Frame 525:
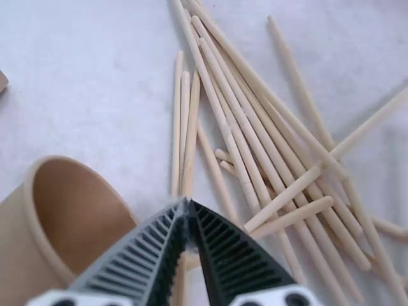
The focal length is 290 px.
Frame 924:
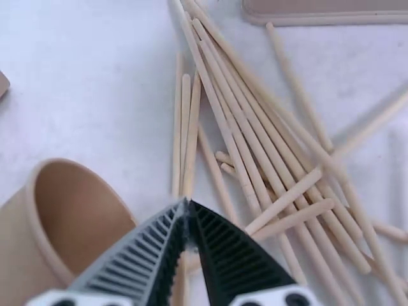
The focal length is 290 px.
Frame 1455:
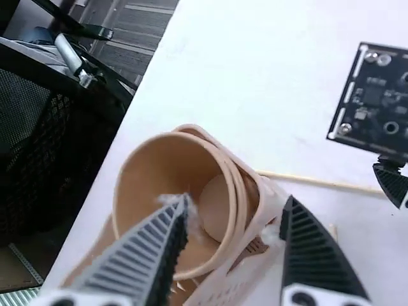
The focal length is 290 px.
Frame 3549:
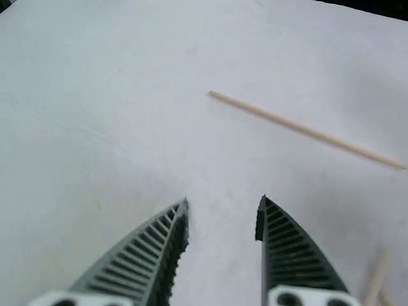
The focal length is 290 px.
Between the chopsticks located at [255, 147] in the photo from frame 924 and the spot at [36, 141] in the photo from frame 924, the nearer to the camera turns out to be the chopsticks located at [255, 147] in the photo from frame 924.
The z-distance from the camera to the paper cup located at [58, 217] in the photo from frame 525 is 15 centimeters.
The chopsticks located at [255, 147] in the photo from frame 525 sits 16 centimeters from the camera.
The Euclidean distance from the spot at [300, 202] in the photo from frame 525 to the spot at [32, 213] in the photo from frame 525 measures 12 centimeters.
